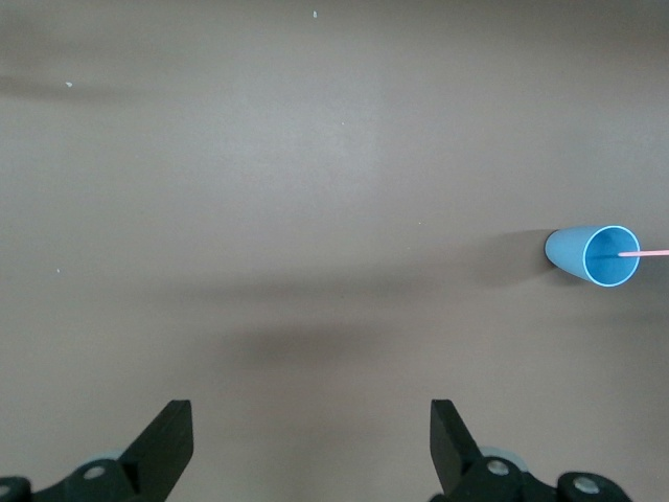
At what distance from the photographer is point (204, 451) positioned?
0.61 m

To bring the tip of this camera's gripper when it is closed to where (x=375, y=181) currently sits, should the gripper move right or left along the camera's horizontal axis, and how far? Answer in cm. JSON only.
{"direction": "right", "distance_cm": 6.4}

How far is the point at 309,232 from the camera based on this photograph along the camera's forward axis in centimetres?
57.4

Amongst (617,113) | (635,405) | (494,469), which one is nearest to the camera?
(494,469)

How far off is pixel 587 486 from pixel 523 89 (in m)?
0.59

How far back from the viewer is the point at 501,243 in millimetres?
601

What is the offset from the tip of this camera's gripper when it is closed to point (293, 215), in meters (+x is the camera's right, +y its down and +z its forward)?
(-0.052, -0.118, 0.404)

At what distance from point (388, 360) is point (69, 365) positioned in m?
0.46

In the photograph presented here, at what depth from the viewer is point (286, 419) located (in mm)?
617

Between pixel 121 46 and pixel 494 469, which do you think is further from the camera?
pixel 121 46

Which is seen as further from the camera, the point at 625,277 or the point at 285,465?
the point at 285,465

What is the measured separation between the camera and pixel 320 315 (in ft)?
1.95

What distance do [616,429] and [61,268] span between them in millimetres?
896

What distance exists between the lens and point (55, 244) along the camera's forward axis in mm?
547

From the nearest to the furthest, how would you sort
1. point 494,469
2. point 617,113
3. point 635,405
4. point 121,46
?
point 494,469 → point 121,46 → point 617,113 → point 635,405

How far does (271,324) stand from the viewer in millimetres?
591

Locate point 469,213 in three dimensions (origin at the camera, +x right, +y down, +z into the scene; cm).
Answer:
(19.2, -6.1, 58.9)

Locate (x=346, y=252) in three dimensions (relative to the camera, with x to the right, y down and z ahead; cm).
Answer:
(1.3, -0.4, 58.3)

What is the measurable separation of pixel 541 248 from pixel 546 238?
0.01 metres

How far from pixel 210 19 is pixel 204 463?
0.63 m

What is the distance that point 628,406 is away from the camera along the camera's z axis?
2.185ft

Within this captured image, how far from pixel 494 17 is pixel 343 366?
0.54m

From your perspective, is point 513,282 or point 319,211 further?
point 513,282

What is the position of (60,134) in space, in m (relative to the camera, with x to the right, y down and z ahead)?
(-0.363, -0.158, 0.524)

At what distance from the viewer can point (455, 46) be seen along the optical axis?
21.61 inches

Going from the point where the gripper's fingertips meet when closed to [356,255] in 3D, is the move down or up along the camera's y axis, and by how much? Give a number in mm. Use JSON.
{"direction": "up", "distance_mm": 62}

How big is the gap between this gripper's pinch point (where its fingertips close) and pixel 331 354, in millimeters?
449
